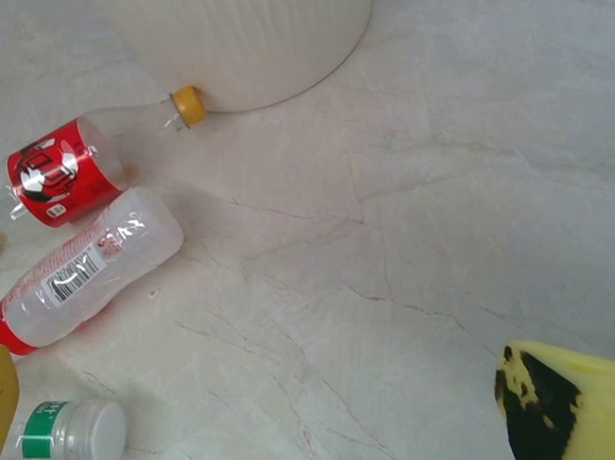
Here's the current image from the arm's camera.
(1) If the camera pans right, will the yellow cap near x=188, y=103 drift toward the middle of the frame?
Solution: no
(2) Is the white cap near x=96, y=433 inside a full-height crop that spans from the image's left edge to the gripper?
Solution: yes
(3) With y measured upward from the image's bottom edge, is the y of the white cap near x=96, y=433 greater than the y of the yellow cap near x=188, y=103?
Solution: no
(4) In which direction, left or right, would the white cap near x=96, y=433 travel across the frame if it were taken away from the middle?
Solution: left
